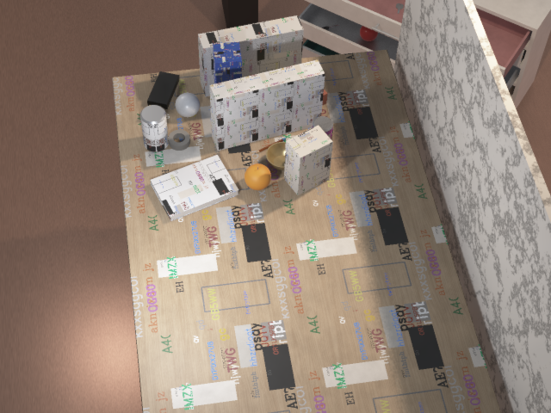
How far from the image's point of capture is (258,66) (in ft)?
9.07

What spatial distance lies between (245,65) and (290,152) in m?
0.36

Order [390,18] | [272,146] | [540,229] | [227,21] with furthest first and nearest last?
[227,21], [390,18], [272,146], [540,229]

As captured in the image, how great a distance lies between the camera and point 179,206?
255.4 centimetres

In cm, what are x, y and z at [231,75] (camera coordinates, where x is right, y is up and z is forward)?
(-11.6, 34.4, 264.0)

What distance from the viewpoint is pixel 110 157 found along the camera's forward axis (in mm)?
3853

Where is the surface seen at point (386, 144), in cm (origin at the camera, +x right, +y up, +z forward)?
(30.0, 16.6, 271.4)

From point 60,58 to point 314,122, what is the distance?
190.0 cm

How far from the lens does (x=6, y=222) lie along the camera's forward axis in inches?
144.34

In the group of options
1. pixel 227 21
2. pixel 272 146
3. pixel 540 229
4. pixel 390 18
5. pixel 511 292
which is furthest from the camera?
pixel 227 21

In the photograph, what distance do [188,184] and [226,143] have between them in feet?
0.55

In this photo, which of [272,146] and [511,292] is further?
[272,146]

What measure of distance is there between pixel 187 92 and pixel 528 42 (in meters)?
1.50

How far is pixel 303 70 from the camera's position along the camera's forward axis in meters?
2.59

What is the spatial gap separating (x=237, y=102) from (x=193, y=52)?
5.559ft

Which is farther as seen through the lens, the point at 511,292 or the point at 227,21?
the point at 227,21

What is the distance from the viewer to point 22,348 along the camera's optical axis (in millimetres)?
3367

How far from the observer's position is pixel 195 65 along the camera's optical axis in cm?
414.8

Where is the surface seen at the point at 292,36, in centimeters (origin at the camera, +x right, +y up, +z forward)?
(4.5, 45.7, 271.0)

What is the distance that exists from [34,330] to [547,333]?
6.392 feet

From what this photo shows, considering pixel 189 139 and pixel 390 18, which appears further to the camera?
pixel 390 18

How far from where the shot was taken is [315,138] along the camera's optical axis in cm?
251.8

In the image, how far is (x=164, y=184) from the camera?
259.3 centimetres
